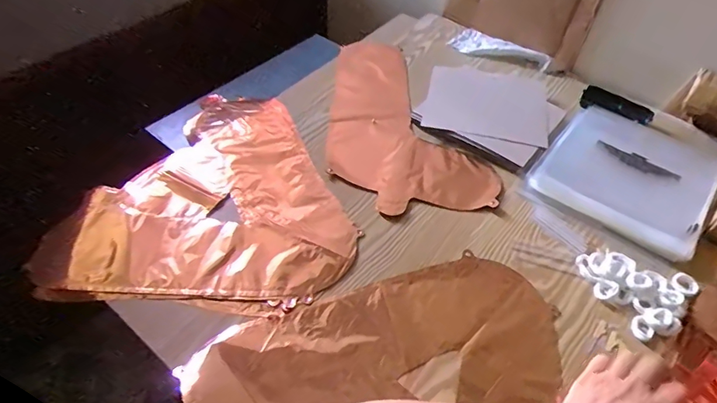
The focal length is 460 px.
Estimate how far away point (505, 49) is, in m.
0.855
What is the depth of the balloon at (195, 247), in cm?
64.4
